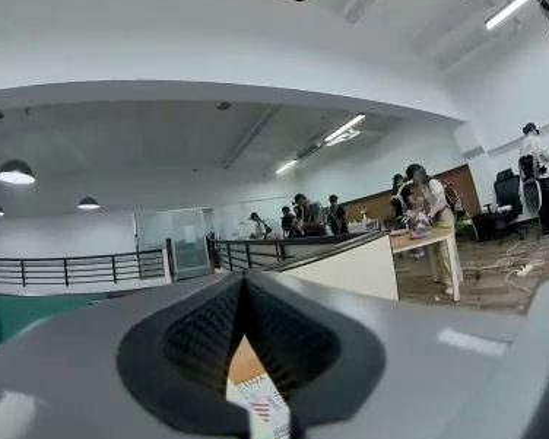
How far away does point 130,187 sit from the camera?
463.5cm

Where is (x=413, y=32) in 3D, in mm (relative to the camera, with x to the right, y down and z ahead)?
(2326, -2762, 2396)

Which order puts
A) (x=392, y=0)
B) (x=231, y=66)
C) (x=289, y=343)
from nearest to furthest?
(x=289, y=343), (x=231, y=66), (x=392, y=0)

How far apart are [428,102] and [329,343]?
3.618m

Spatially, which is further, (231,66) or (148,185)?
(148,185)

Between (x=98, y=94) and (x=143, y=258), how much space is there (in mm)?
4929

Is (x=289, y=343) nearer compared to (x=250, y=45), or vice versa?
(x=289, y=343)

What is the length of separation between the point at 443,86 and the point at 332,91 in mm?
3136

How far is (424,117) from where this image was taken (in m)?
2.574

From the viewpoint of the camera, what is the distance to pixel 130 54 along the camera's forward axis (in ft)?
2.942

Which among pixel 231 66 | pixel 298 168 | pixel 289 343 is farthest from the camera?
pixel 298 168

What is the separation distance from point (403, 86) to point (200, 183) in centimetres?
478.9

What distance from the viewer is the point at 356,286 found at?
1287 mm

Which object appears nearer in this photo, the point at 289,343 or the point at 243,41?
the point at 289,343

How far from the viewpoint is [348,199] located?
5.581 metres

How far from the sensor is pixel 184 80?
3.446 feet

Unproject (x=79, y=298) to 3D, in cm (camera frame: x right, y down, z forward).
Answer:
(-92.4, 44.2, 85.1)

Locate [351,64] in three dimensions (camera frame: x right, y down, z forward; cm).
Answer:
(81.5, -149.9, 180.7)

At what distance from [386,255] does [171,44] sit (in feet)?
6.480

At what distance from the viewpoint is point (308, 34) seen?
5.275 feet

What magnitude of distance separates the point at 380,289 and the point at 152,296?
1.555m

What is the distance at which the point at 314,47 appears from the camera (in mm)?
1608

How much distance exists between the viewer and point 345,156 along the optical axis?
5.506 m
